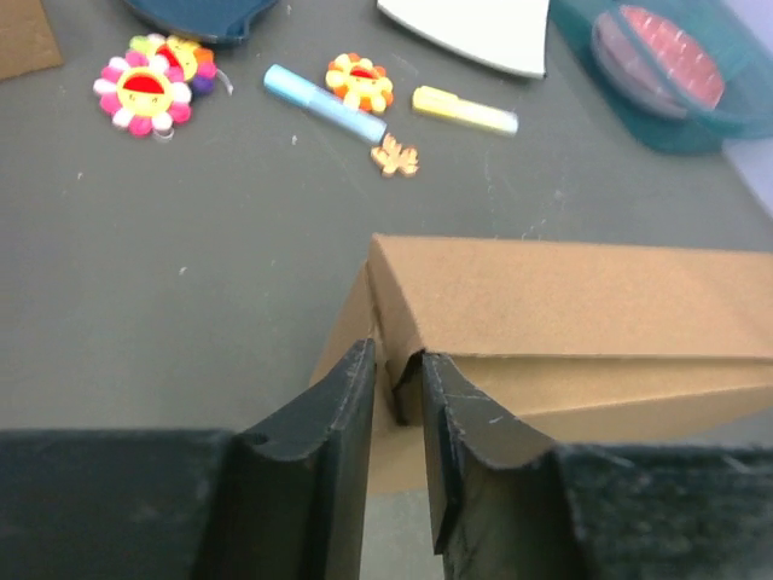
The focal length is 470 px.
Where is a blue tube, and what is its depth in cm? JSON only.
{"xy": [291, 87], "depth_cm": 42.5}
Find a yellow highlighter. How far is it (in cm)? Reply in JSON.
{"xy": [433, 102], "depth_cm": 47.8}
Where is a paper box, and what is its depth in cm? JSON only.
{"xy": [602, 343], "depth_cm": 16.4}
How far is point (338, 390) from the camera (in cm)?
10.1
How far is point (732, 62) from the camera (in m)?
0.648
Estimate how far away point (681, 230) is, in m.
0.529
